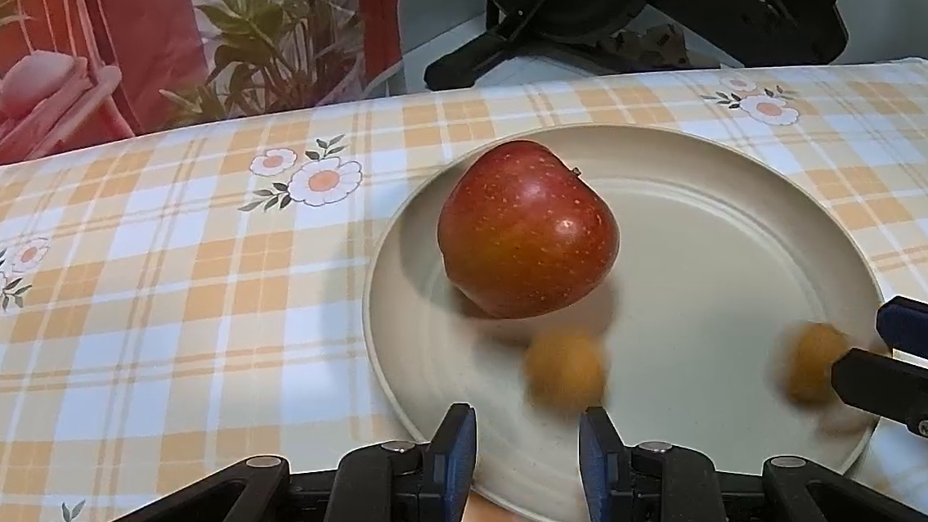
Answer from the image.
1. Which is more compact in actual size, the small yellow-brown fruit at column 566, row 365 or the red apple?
The small yellow-brown fruit.
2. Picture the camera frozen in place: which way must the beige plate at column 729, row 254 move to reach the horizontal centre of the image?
Left.
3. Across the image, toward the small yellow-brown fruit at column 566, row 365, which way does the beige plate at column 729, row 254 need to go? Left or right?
Left.
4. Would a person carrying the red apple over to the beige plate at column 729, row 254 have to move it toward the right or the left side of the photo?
Right.
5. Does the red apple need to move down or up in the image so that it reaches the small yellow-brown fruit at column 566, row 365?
Down.
